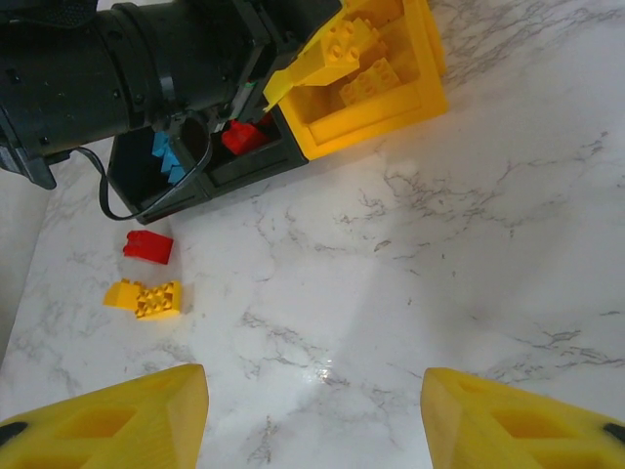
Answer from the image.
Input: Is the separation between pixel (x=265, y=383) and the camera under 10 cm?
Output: no
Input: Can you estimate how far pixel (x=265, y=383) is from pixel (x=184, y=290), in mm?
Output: 153 mm
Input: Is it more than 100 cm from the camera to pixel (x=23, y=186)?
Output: no
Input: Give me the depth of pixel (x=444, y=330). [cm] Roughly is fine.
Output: 25 cm
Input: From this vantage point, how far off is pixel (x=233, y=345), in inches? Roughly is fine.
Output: 14 in
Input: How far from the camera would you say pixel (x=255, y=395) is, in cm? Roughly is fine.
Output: 32 cm
